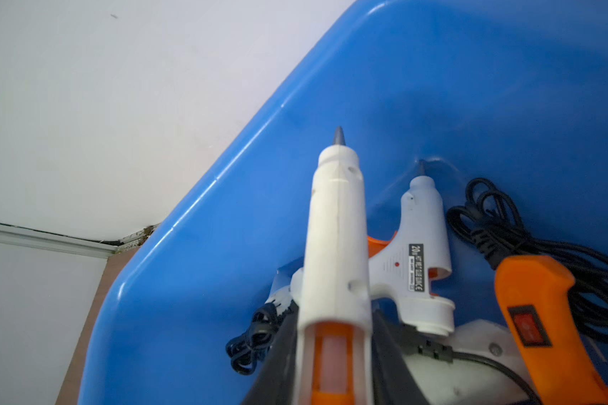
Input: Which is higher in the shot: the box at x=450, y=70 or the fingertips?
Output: the box at x=450, y=70
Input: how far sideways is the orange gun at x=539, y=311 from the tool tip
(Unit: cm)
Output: right 9.2 centimetres
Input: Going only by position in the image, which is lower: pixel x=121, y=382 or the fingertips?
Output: pixel x=121, y=382
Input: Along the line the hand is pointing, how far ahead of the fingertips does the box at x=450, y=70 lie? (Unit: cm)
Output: 7.9 centimetres
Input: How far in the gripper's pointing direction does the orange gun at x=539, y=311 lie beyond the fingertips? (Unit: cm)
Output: 0.8 centimetres
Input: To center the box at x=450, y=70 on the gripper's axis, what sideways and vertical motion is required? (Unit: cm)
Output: right 6.8 centimetres and up 8.5 centimetres
